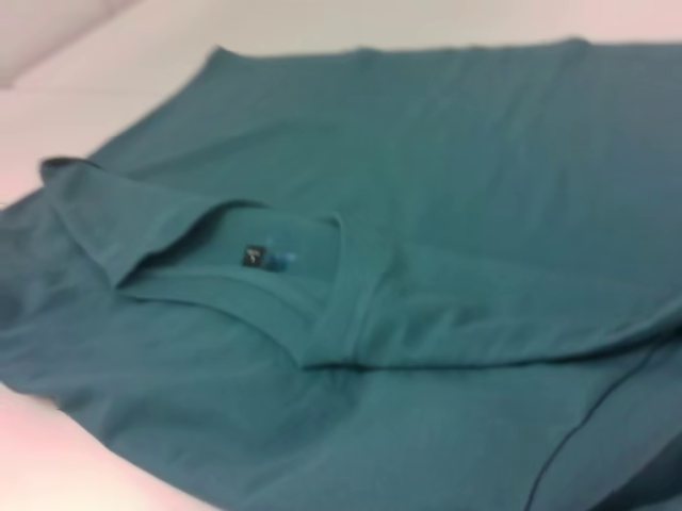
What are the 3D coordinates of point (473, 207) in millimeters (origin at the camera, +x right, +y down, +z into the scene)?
(77, -31, 396)

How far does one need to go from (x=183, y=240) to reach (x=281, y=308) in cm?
10.4

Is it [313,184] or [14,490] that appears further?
[313,184]

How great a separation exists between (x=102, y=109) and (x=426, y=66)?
0.365m

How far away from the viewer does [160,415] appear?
1.059 ft

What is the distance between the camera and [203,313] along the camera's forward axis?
381 millimetres

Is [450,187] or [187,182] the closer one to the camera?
[450,187]

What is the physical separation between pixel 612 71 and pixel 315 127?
22.7 centimetres

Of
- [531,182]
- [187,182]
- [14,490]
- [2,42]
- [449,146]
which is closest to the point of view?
[14,490]

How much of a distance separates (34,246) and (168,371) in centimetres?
21.5

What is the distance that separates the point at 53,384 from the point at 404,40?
43.9 centimetres

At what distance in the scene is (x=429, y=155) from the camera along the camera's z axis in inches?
17.76

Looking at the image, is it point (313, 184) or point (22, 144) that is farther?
point (22, 144)

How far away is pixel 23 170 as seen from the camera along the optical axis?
0.632 meters

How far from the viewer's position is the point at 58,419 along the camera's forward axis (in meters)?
0.347

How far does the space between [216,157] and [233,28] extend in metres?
0.331

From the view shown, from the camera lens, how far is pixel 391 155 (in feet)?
1.526

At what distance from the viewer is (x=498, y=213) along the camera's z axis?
0.386 m

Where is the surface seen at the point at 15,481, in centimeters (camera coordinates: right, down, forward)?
(-16.3, 11.0, 32.0)

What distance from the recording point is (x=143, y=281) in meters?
0.413

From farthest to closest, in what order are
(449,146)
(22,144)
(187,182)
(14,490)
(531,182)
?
(22,144)
(187,182)
(449,146)
(531,182)
(14,490)

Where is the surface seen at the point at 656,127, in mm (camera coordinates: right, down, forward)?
(193, -82, 408)

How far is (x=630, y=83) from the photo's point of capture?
17.89 inches
